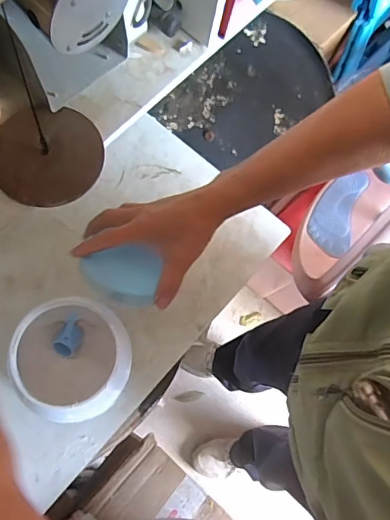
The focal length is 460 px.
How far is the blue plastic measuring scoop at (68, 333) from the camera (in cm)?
58.9
